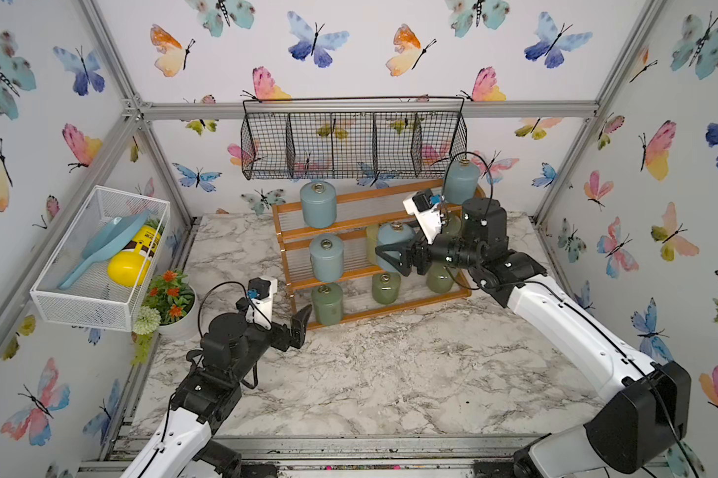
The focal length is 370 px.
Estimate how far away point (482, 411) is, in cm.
85.0
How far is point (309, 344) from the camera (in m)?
0.95
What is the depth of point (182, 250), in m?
1.22
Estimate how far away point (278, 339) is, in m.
0.68
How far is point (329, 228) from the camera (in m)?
0.81
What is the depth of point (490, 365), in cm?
92.0
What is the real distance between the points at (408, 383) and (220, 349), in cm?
51.4
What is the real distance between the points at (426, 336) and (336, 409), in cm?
29.8
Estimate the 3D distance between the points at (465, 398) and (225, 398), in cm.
57.0
